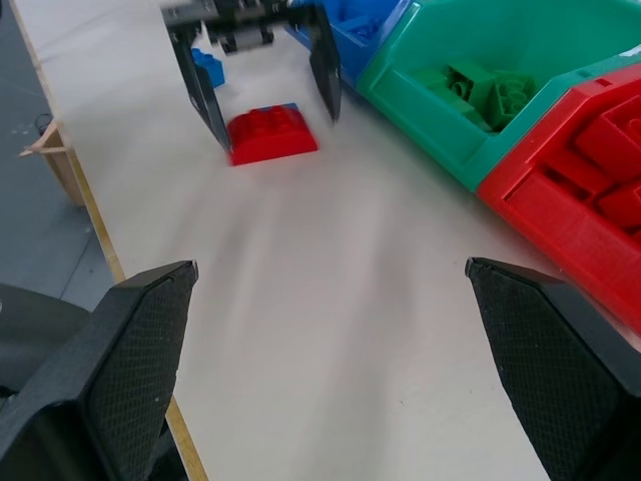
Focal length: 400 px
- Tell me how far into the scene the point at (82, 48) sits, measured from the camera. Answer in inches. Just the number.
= 14.5
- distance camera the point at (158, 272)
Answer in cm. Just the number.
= 8.6
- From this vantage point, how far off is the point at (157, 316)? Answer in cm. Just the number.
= 7.7
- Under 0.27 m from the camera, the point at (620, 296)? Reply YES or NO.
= YES
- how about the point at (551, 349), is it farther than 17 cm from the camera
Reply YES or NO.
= NO
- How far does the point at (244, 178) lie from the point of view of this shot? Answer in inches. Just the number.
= 10.2
